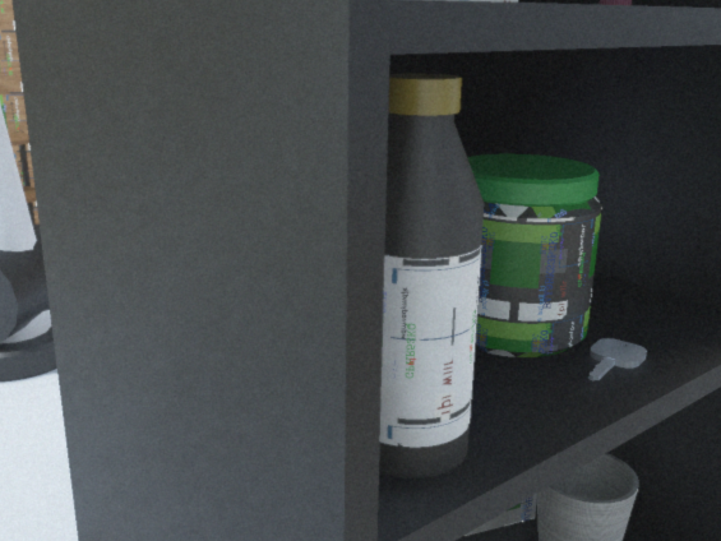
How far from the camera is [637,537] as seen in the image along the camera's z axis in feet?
1.90

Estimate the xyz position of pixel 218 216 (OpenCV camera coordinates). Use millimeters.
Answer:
(-54, -21, 287)

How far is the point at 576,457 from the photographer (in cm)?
35.2

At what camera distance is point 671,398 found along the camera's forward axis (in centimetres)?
40.1

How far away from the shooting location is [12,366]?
0.83 m

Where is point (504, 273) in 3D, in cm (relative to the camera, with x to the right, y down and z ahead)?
(7.9, 0.2, 41.5)

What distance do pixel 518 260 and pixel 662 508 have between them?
286 millimetres

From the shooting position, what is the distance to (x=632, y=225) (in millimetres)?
550

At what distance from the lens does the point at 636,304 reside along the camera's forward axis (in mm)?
518

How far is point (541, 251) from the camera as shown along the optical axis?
409 mm

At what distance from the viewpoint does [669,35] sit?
311 millimetres

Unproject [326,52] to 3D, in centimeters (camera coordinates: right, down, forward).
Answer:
(-1.0, -6.3, 21.8)

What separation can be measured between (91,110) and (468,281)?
204 millimetres

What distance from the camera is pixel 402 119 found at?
28.9 cm
